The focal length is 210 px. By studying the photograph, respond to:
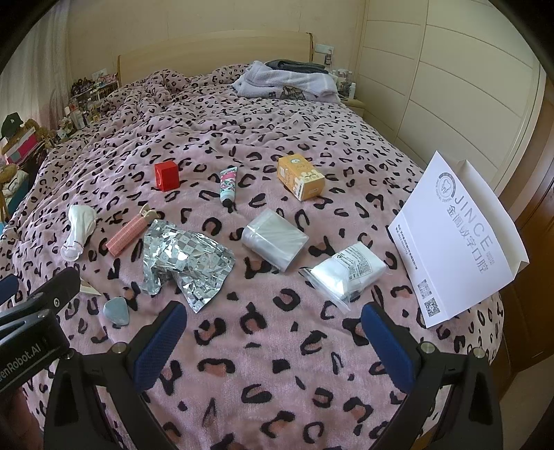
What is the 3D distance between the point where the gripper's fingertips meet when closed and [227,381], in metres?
0.156

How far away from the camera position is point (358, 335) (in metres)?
0.243

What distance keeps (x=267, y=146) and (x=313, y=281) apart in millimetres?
379

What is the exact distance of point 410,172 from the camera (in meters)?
0.469

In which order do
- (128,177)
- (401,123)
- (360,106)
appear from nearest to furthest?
(128,177)
(401,123)
(360,106)

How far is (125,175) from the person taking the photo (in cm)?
41.4

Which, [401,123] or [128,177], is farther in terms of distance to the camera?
[401,123]

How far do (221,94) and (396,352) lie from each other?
3.634 ft

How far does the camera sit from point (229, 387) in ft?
0.647

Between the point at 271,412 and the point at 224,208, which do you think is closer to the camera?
the point at 271,412

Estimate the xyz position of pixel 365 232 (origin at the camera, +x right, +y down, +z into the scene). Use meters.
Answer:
(0.159, -0.010, 0.343)

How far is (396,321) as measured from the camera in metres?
0.253

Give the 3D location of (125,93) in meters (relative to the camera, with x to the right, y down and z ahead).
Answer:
(-0.893, -0.878, 0.825)

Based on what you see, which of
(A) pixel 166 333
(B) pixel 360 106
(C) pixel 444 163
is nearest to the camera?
(A) pixel 166 333

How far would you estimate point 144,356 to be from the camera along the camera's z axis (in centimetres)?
6.2

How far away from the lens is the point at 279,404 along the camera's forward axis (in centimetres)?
18.8

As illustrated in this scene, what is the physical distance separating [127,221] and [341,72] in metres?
2.005

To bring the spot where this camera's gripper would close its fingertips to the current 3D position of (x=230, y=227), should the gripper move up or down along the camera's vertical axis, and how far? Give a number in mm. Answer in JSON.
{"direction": "up", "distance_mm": 53}

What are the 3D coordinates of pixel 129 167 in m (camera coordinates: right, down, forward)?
(-0.360, -0.180, 0.425)

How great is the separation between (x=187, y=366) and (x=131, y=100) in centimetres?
117.5

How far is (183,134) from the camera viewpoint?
20.82 inches

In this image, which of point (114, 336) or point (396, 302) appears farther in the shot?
point (396, 302)

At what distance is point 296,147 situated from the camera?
19.63 inches

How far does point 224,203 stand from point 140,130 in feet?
1.777

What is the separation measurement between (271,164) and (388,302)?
13.72 inches

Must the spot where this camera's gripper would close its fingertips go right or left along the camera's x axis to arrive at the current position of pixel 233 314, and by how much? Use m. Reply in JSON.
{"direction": "left", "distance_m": 0.050}

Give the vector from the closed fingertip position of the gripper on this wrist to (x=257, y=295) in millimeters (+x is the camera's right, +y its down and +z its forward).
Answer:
(-21, 37, 143)
